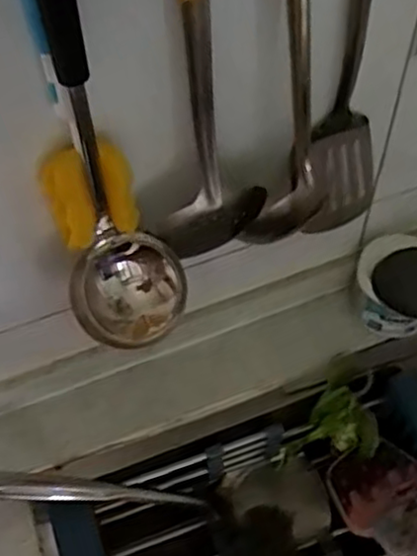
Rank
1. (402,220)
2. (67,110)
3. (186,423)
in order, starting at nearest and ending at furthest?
(67,110) < (186,423) < (402,220)

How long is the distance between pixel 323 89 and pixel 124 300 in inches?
8.63

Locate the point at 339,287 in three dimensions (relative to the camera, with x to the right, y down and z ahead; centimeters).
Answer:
(13.7, 1.1, 73.7)

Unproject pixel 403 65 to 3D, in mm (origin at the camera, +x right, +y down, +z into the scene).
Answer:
(150, -164, 552)

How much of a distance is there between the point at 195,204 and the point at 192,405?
237mm

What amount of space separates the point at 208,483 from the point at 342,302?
23.2 centimetres

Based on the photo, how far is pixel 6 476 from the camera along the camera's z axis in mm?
582

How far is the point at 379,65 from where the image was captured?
1.787 feet

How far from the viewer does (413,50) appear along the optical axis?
54.4cm

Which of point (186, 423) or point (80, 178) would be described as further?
point (186, 423)

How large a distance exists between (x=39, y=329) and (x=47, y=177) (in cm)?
18.7

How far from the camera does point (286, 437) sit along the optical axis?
676mm

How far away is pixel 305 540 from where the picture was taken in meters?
0.666

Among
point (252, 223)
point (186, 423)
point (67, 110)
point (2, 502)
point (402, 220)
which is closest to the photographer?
point (67, 110)

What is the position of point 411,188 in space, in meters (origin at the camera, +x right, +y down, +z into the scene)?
(0.198, -0.087, 0.694)

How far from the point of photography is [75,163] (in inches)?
17.78

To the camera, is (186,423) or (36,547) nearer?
(36,547)

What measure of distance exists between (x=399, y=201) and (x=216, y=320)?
0.711ft

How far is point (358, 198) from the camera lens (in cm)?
62.4

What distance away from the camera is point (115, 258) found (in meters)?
0.502

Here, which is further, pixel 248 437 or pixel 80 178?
pixel 248 437

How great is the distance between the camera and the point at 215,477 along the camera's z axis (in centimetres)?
68.7

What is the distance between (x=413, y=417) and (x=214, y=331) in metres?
0.211
